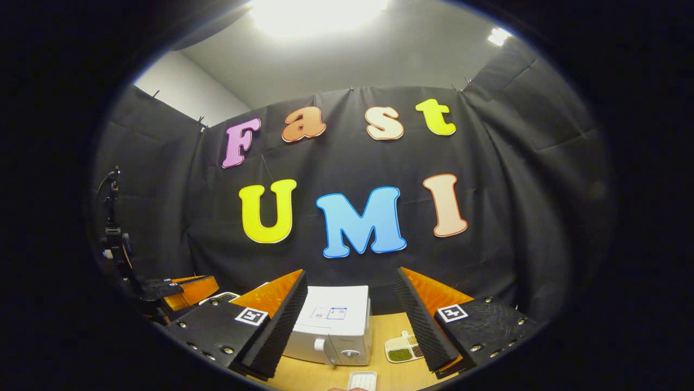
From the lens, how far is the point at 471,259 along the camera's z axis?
582 mm

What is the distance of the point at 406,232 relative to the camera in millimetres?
653

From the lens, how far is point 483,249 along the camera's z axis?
0.57m

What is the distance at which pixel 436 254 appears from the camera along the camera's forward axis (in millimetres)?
618

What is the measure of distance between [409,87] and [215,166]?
125.5cm

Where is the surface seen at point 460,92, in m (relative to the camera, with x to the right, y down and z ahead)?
(0.706, -0.761, 0.709)

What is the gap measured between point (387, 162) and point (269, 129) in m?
0.65

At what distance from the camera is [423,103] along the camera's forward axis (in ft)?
2.44

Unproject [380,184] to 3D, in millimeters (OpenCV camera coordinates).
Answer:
(133, -67, 696)

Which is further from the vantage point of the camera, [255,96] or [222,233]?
[255,96]

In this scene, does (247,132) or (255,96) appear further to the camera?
(255,96)

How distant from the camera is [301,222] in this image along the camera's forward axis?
0.70 m

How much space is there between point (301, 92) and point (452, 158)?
6.565 ft

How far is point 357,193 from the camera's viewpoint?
0.70m

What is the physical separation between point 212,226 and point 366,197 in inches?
32.38

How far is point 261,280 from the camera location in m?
0.66

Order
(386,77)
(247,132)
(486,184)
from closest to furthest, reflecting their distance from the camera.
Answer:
1. (486,184)
2. (247,132)
3. (386,77)

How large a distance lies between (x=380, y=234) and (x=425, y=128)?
1.979 ft

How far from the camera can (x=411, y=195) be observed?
67.7 centimetres

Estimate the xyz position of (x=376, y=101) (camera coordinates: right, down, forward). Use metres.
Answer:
(0.150, -0.585, 0.772)

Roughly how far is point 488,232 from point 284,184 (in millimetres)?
960

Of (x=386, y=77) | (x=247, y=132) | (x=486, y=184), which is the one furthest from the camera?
(x=386, y=77)

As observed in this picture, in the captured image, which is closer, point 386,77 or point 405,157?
point 405,157
